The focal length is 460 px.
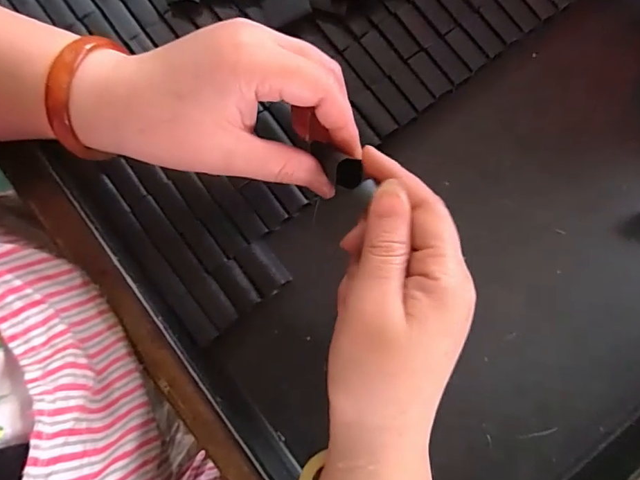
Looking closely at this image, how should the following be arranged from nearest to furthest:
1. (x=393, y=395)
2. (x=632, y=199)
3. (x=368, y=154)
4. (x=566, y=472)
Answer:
(x=393, y=395) → (x=368, y=154) → (x=566, y=472) → (x=632, y=199)

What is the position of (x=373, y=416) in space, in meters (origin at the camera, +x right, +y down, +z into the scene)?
(0.022, 0.071, 0.186)

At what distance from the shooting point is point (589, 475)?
0.26m

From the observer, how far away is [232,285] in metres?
0.28

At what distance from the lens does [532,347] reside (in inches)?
10.95

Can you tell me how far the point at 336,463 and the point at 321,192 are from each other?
12.7 cm

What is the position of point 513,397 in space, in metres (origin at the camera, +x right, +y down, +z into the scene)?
(0.115, 0.094, 0.273)

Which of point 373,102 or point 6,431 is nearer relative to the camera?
point 6,431

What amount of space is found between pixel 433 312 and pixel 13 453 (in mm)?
178

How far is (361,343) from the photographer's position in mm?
187

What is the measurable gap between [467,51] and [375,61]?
61 mm

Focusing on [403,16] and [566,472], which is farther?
[403,16]

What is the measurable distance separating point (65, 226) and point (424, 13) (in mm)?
281

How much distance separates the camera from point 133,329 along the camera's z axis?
0.30 metres

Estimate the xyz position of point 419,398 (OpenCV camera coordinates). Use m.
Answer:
(0.040, 0.063, 0.183)

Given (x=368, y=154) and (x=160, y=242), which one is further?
(x=160, y=242)

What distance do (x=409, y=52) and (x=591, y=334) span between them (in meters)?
0.21

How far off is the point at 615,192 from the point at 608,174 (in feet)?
0.04

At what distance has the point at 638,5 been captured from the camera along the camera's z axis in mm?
303

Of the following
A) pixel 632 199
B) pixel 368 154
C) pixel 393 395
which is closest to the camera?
pixel 393 395

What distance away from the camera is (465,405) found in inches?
10.75

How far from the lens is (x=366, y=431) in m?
0.19

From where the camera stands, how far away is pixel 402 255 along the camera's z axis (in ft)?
0.65
